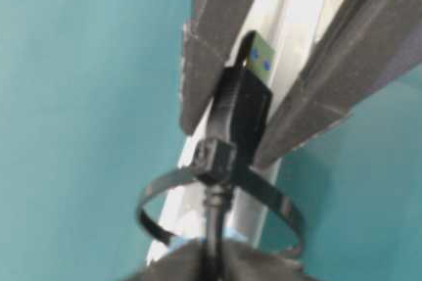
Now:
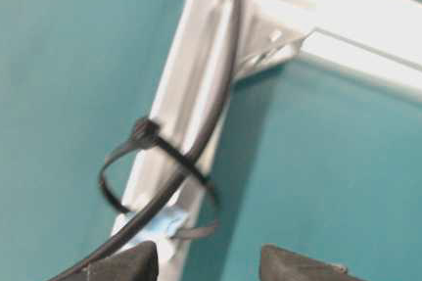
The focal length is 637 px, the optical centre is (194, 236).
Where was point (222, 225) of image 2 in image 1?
[282, 244]
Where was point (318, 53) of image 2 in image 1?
hidden
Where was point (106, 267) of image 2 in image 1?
on the gripper
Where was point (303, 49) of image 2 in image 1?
hidden
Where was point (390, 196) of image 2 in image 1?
out of view
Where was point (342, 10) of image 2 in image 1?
out of view
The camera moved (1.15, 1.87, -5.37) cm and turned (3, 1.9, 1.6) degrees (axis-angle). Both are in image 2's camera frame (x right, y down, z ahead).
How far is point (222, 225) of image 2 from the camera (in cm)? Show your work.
Match in image 1: (282, 244)
Lens distortion: small
Without the rotation = (282, 244) rotated by (-3, -1.9, -1.6) degrees = (261, 275)
Disparity in y = 275 − 225 = 50 px
Pixels from centre = 275 − 236 = 39 px
Depth = (focal length × move down − pixels from centre × move ahead) ÷ disparity = (637 × 1.87 − 39 × (-5.37)) ÷ 50 = (1191.19 − (-209.43)) ÷ 50 = 1400.62 ÷ 50 = 28.0 cm
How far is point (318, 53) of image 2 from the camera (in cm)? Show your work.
Match in image 1: hidden, so can't triangulate
Estimated depth ≈ 31.1 cm
